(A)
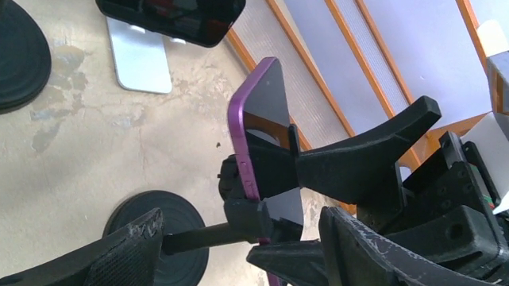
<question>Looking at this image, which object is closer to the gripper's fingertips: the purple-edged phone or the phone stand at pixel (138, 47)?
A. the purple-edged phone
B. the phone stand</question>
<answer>A.</answer>
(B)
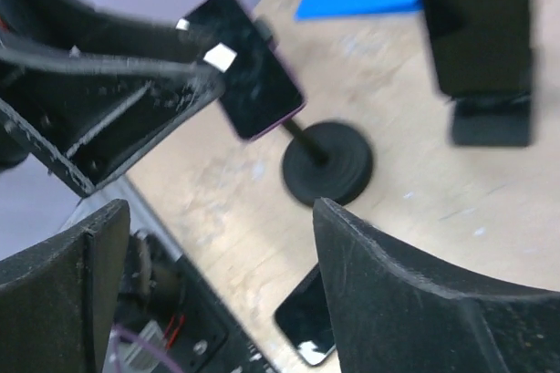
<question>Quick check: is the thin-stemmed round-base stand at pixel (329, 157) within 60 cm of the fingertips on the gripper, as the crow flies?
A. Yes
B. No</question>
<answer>A.</answer>
